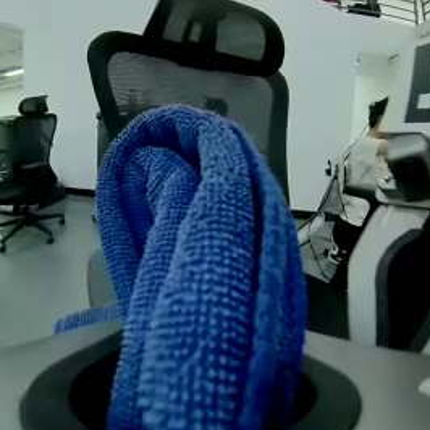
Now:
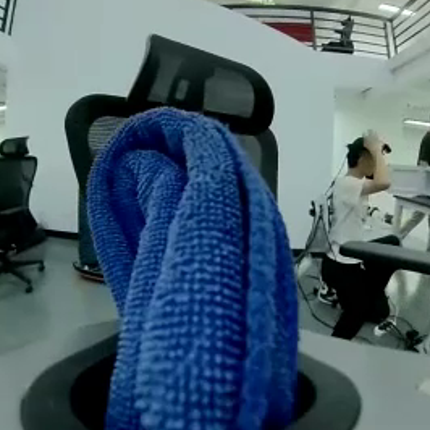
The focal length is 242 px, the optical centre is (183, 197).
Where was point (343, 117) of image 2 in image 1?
[366, 81]
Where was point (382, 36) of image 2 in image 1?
[410, 1]
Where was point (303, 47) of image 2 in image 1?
[327, 7]
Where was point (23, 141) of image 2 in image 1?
[42, 99]
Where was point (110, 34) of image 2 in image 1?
out of view
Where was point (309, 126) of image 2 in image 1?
[330, 87]
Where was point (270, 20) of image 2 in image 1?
out of view
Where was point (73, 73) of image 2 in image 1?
[90, 32]
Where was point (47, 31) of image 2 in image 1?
out of view
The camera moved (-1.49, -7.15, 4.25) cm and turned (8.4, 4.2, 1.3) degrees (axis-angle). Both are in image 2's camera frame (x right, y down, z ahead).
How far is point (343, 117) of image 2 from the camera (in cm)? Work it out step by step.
Match in image 1: (366, 81)
Lens distortion: too large to triangulate
Depth by eye ~ 443.7 cm
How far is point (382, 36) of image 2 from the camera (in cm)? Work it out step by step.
Match in image 1: (410, 1)
Lens distortion: too large to triangulate
Depth by eye ~ 311.8 cm
